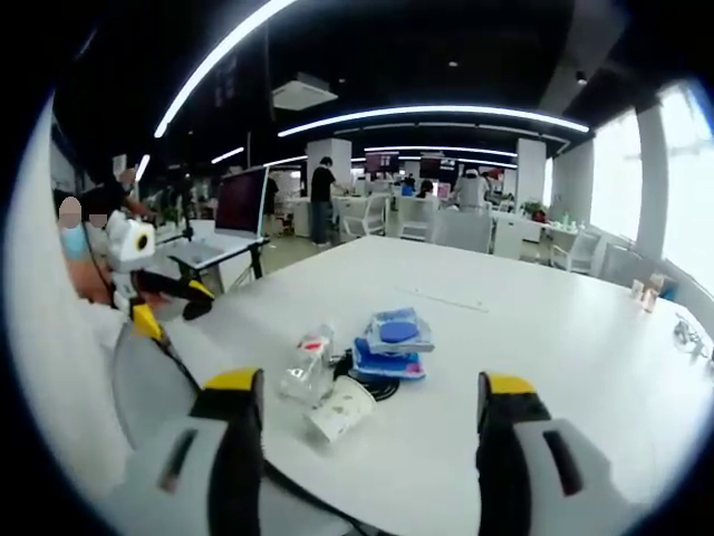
The surface at <370, 200> from the white oval table near <536, 335>, distance?
116.6 inches.
How long would a straight line from the surface at <369, 258> to the surface at <415, 114> be?
182.6 inches.
how far is the surface at <337, 288> from the surface at <503, 264> in real life
30.0 inches.
What depth would a depth sensor at the camera report for the white oval table near <536, 335>?
18.0 inches.
If I'm looking through this camera, how far away is the surface at <556, 295>?
25.3 inches.
